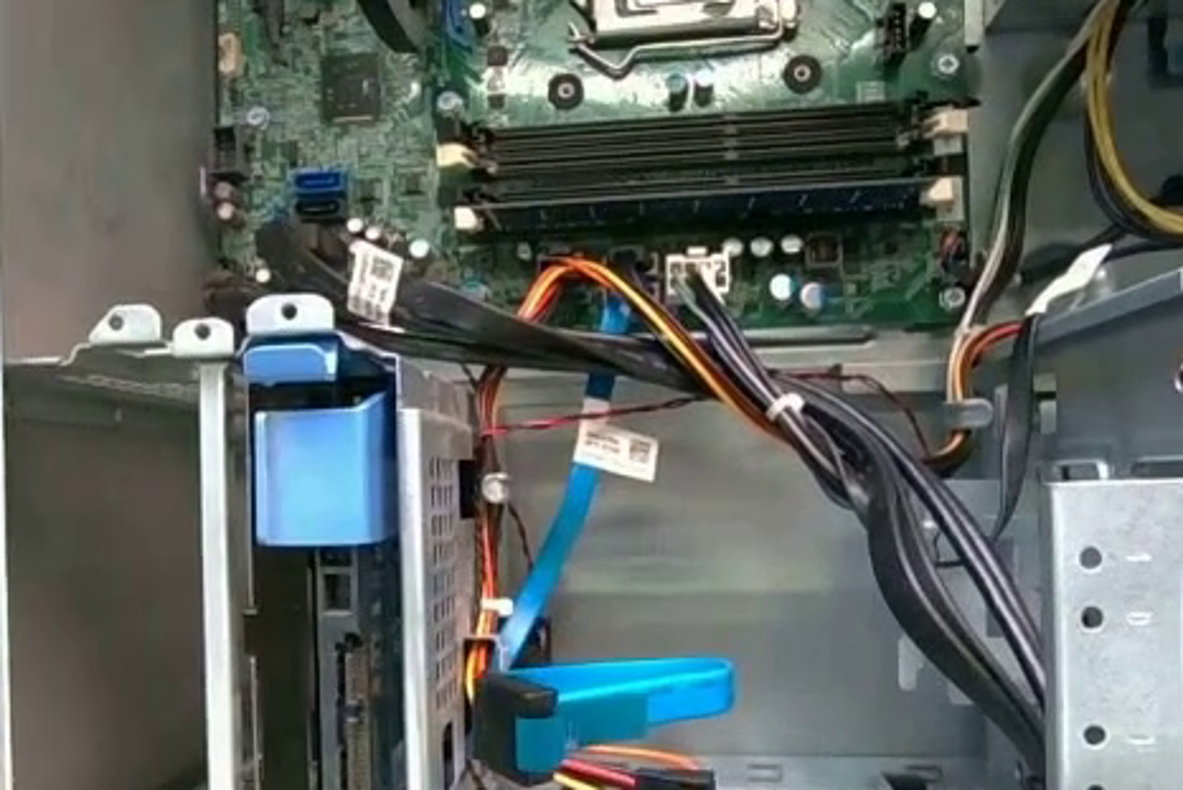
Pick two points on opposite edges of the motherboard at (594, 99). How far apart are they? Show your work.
True size ~ 24.2 cm
Endpoints: (219, 99), (968, 99)
Apparent size = 968 - 219 = 749 px
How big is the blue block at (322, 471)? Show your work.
True size ~ 2.7 cm
Endpoints: (255, 473), (392, 469)
Apparent size = sqrt((392 - 255)**2 + (473 - 469)**2) = 137 px
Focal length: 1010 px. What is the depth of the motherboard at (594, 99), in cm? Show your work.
Distance from the camera = focal length * true size / apparent size = 1010 * 24.2 / 749 = 32.6 cm
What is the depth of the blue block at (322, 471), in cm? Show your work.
Distance from the camera = focal length * true size / apparent size = 1010 * 2.7 / 137 = 19.9 cm
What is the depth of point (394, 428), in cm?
21.1
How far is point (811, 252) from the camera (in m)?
0.309
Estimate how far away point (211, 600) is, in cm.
20.0
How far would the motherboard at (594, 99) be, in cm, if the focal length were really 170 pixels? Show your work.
Distance from the camera = focal length * true size / apparent size = 170 * 24.2 / 749 = 5.5 cm
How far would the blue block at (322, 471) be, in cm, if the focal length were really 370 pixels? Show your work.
Distance from the camera = focal length * true size / apparent size = 370 * 2.7 / 137 = 7.3 cm
